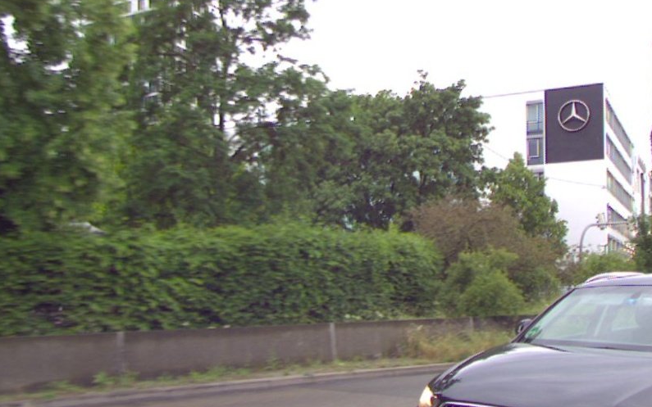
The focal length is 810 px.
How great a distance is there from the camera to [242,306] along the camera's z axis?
16061 millimetres

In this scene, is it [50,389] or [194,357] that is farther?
[194,357]

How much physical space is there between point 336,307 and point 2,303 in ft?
26.8

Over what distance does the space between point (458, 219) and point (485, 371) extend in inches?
750

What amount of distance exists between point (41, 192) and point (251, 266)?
4709mm

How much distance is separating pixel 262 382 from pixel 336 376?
1680mm

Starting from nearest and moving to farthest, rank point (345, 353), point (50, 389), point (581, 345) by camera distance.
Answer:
point (581, 345), point (50, 389), point (345, 353)

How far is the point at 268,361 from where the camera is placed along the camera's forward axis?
15207 millimetres

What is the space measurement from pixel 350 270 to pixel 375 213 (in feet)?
83.4

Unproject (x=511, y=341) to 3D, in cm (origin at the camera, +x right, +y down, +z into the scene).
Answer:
(127, 92, 560)

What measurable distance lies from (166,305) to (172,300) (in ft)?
0.85

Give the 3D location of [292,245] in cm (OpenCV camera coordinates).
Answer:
(-73, 88, 1740)

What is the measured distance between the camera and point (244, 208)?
1946 centimetres

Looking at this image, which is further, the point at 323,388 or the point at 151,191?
the point at 151,191

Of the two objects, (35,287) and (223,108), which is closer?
(35,287)

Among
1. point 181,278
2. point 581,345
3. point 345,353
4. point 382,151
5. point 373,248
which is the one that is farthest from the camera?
point 382,151

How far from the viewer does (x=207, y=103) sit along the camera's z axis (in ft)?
62.3

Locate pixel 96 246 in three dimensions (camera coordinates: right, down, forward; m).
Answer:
(-3.96, 0.72, 13.81)

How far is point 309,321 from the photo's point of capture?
18.2 metres

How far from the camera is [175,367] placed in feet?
45.0

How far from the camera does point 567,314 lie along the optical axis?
19.8 ft

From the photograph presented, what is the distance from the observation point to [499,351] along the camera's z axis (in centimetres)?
545

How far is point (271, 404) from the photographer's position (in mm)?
11117
